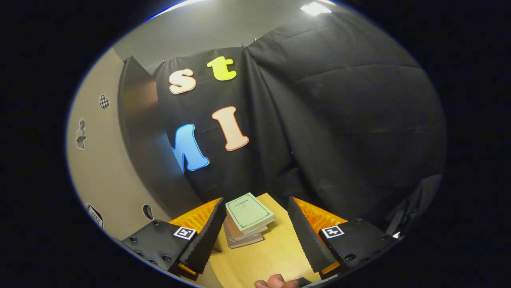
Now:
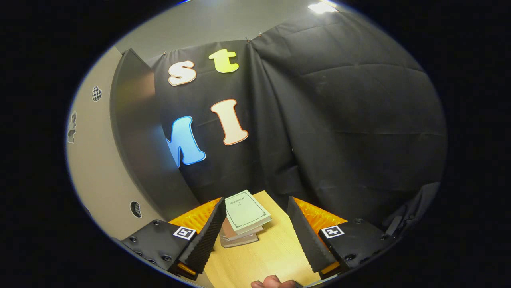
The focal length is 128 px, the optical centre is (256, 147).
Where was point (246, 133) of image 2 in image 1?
[246, 138]
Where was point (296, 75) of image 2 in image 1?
[292, 80]
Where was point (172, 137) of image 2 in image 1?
[176, 145]
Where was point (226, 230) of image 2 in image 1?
[233, 230]
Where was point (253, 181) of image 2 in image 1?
[256, 184]
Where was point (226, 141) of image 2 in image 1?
[228, 147]
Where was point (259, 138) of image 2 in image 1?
[259, 143]
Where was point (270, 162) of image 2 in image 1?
[271, 165]
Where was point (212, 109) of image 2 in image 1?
[213, 116]
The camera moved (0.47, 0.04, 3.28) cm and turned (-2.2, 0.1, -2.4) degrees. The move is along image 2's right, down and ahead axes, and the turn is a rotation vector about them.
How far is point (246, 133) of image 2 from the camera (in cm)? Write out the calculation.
In image 1: (246, 138)
Lens distortion: small
With the camera's turn undone = (246, 138) rotated by (2.2, -0.1, 2.4) degrees = (246, 133)
Parallax in x = 246 − 246 = 0 px, too small to triangulate
Estimated depth ≈ 79.1 cm
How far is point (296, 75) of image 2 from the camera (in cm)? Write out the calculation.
In image 1: (292, 80)
Lens distortion: too large to triangulate
Estimated depth ≈ 57.5 cm
